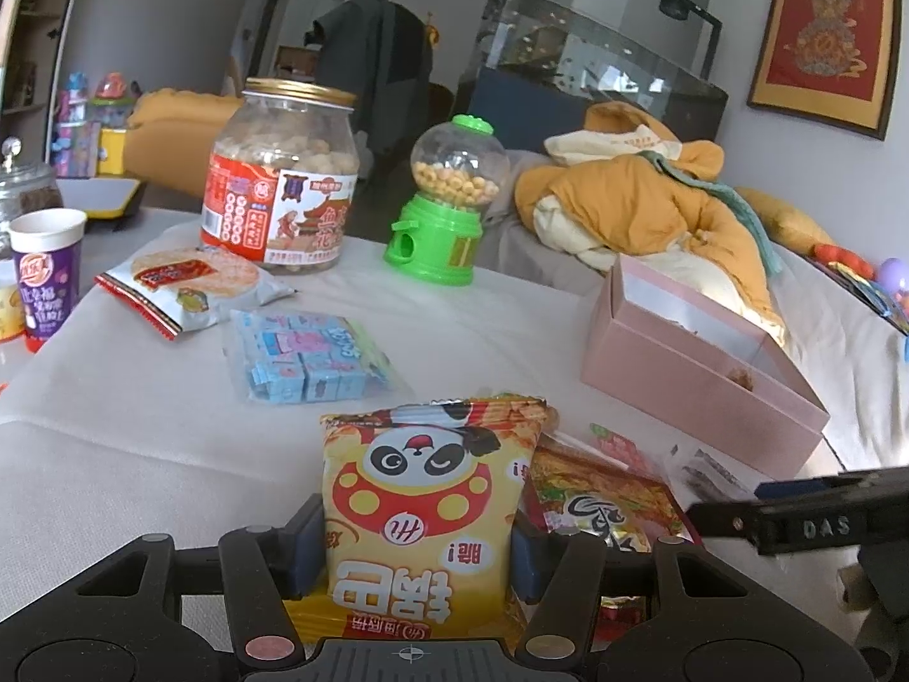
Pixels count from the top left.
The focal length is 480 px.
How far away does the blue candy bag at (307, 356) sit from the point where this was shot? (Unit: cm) The blue candy bag at (307, 356) appears at a camera distance of 21.9 cm.
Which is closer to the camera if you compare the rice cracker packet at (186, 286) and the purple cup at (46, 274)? Of the rice cracker packet at (186, 286) and the purple cup at (46, 274), nearest the camera position is the rice cracker packet.
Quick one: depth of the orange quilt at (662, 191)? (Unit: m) From where the picture was taken, the orange quilt at (662, 191) is about 0.937 m away.
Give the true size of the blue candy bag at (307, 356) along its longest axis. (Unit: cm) From one end to the other, the blue candy bag at (307, 356) is roughly 8.7 cm.
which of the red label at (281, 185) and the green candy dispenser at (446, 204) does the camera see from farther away When the red label at (281, 185) and the green candy dispenser at (446, 204) are compared by camera distance, the farther is the green candy dispenser.
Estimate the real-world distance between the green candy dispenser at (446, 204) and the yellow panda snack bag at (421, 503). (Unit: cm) A string stretched from the green candy dispenser at (446, 204) to the yellow panda snack bag at (421, 503) would measure 32.5 cm.
